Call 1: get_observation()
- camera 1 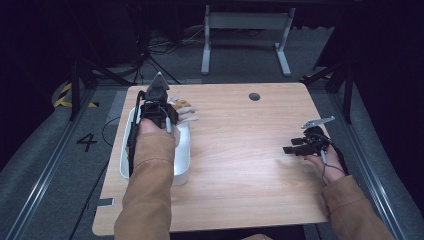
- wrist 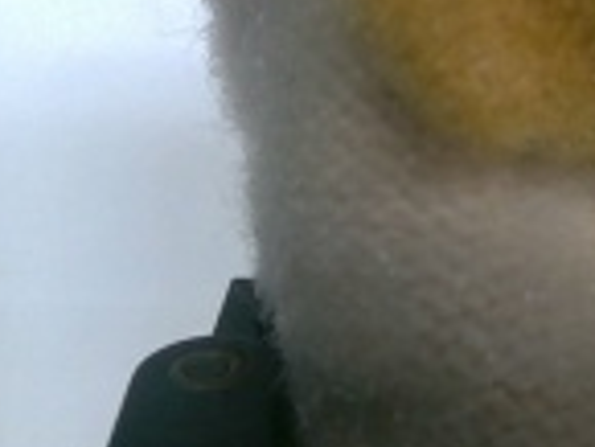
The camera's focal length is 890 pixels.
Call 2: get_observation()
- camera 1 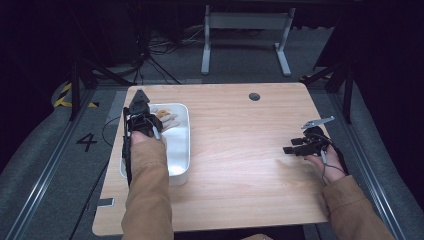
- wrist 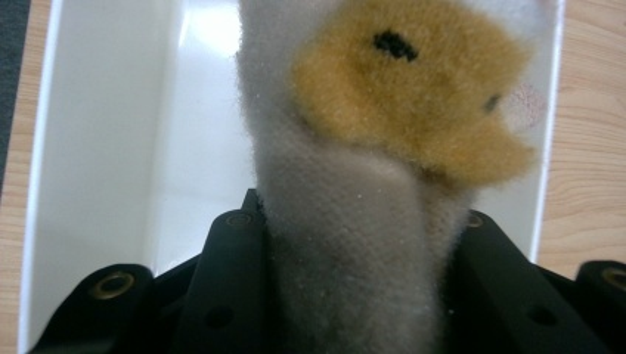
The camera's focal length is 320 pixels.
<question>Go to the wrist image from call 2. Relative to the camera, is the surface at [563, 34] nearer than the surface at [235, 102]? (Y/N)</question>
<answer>N</answer>
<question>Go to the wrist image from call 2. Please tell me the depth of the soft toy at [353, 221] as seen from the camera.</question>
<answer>63 mm</answer>
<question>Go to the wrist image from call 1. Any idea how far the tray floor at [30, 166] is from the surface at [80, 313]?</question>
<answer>46 mm</answer>
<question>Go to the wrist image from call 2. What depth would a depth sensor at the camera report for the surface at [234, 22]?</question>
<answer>204 mm</answer>
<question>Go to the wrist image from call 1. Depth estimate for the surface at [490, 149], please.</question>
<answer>62 mm</answer>
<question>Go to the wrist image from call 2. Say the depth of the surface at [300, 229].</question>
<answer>67 mm</answer>
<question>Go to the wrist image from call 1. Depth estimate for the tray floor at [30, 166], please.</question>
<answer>272 mm</answer>
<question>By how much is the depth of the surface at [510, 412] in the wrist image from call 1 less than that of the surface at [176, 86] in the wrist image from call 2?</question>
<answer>137 mm</answer>
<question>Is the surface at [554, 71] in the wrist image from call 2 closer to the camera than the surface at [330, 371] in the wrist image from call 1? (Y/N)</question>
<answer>N</answer>
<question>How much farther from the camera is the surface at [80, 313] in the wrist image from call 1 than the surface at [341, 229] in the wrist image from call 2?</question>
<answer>207 mm</answer>
